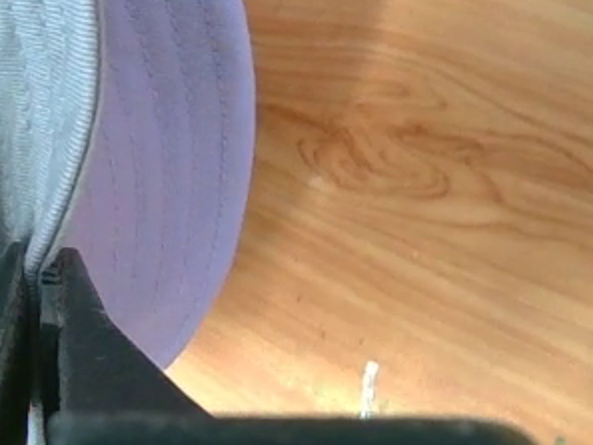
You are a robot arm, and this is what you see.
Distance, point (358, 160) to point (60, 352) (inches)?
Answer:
7.1 in.
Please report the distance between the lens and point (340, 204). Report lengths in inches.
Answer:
10.7 in.
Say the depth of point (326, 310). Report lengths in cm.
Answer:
27.4 cm.
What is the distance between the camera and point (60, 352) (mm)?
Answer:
94 mm.
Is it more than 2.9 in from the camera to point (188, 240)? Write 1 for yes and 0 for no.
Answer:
1
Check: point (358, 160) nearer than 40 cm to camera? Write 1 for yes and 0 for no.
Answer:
1
